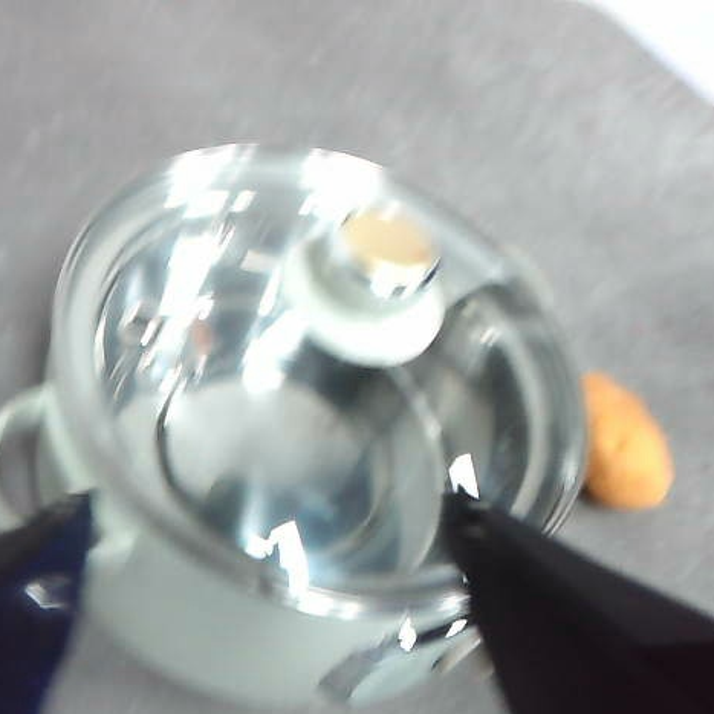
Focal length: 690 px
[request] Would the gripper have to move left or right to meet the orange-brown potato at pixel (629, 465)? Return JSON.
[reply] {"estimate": "right"}
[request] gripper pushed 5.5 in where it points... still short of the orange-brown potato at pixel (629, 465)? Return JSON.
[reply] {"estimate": true}
